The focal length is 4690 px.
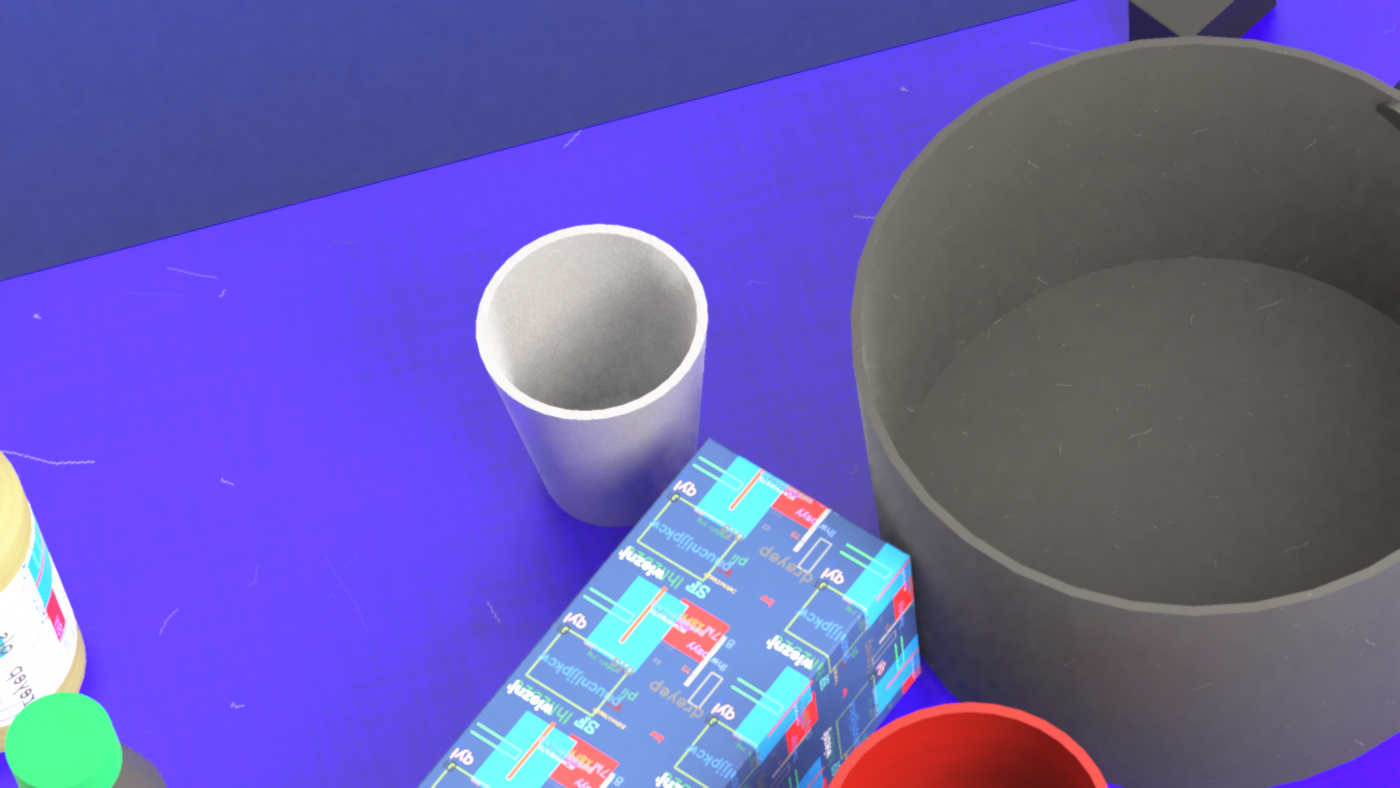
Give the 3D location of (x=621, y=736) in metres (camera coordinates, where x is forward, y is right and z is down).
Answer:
(1.348, -0.023, 0.098)

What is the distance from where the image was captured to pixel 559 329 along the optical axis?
1461 mm

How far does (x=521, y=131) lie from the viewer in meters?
2.063

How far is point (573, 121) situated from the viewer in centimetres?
206.7

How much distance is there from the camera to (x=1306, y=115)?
4.675 feet

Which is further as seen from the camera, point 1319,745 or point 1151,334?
point 1151,334

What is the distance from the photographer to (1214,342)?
1.483 metres

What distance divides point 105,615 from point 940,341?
27.6cm

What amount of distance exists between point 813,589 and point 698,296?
0.343ft

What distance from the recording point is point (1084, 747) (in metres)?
1.392

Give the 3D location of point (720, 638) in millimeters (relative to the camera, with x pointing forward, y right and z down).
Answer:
(1362, 6, 71)

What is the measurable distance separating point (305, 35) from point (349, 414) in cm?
49.6

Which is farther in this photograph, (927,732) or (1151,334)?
(1151,334)

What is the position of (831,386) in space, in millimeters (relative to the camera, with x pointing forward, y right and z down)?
(1491, 42, -2)

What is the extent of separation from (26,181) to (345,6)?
16.2cm

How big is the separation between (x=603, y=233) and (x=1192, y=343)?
0.640 feet

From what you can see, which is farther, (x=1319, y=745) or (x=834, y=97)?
(x=834, y=97)

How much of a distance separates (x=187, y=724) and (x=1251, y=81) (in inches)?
14.99

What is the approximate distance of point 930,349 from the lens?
146.8 centimetres

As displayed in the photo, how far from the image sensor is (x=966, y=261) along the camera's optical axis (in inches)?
57.31

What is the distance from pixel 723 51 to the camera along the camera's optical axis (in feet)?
6.733
